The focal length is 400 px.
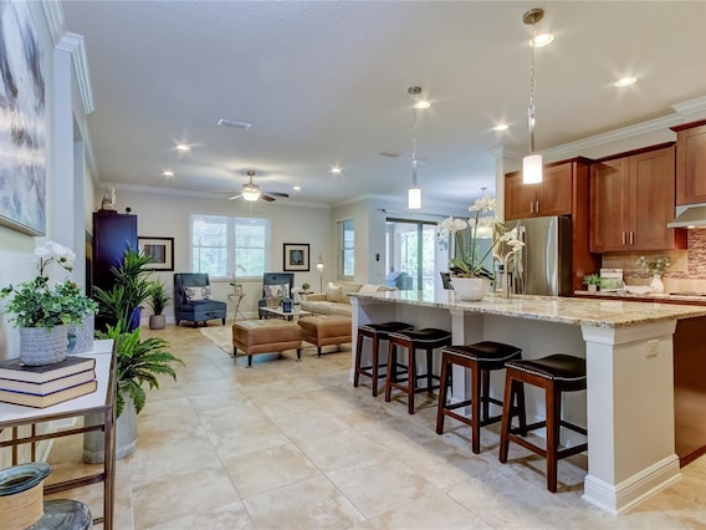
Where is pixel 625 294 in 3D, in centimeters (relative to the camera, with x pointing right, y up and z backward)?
(284, -30, -412)

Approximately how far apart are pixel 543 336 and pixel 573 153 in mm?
3399

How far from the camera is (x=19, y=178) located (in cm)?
177

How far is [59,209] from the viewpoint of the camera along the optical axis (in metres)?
2.82

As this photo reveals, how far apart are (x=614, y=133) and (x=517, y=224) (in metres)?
1.45

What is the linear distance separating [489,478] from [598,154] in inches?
168

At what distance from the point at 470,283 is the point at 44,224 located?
107 inches

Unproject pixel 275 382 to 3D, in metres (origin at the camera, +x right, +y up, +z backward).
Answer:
(-0.77, -1.17, -4.00)

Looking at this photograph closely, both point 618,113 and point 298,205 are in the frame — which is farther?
point 298,205

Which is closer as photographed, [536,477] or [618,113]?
[536,477]

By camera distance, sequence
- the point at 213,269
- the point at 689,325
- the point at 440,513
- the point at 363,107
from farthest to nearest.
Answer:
the point at 213,269
the point at 363,107
the point at 689,325
the point at 440,513

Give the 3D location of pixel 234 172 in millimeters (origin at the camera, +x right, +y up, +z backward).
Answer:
(-1956, 1530, -6623)

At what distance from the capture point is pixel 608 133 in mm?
4610

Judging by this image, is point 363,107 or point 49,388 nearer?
point 49,388

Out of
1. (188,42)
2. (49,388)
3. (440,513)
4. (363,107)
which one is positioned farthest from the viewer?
(363,107)

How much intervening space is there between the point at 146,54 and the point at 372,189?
18.0 feet

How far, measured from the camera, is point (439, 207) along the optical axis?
31.7ft

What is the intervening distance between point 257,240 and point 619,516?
831 centimetres

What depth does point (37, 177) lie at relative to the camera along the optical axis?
2.15m

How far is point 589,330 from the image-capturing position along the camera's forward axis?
1.97m

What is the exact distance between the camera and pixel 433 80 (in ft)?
10.9

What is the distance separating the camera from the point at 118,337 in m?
2.60

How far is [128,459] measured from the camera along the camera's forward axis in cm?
242
